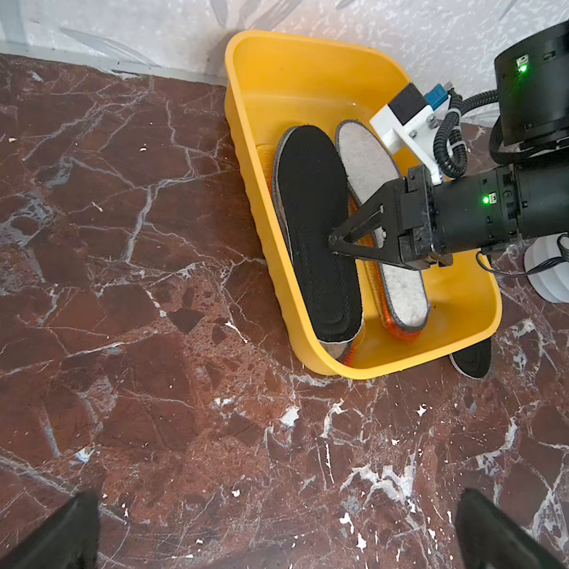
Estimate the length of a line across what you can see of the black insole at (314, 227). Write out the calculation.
True size ≈ 23.4 cm
Edges: (302, 126), (328, 341)
Size in the image = √((328 − 302)² + (341 − 126)²) = 217 px
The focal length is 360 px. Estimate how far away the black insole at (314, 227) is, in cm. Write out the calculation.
Distance = focal length × true size / size in the image = 360 × 23.4 / 217 = 38.8 cm
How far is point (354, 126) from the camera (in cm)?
45.9
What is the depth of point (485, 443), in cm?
41.8
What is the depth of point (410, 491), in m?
0.365
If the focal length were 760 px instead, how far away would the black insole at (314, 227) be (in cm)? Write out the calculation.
Distance = focal length × true size / size in the image = 760 × 23.4 / 217 = 82.0 cm
